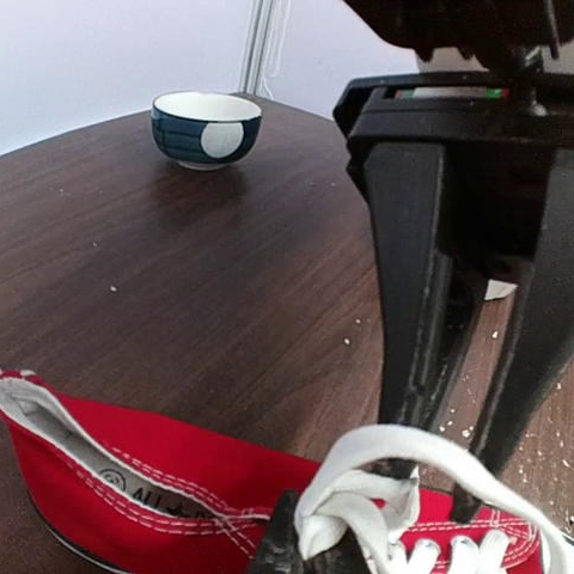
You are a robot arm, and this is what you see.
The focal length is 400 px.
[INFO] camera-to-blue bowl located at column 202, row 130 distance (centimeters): 33
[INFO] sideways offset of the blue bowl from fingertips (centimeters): left 10
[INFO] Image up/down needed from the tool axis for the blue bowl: up
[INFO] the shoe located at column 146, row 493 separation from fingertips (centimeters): 5
